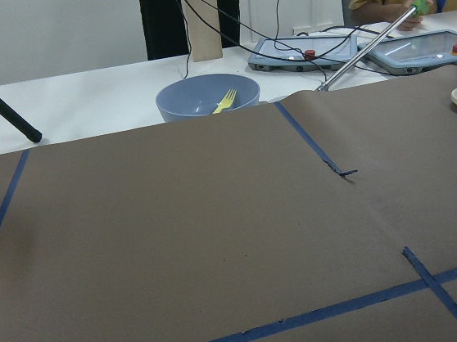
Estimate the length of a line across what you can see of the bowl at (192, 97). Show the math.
True size: about 19.6 cm
Edges: (156, 104), (258, 84)
Apparent size = sqrt((258 - 156)^2 + (104 - 84)^2) = 104 px
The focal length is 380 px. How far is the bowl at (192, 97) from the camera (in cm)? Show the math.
Distance from the camera = focal length * true size / apparent size = 380 * 19.6 / 104 = 71.6 cm
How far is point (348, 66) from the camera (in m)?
0.931
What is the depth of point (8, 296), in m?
0.349
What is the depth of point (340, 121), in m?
0.567
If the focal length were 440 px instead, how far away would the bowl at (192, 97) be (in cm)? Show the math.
Distance from the camera = focal length * true size / apparent size = 440 * 19.6 / 104 = 82.9 cm
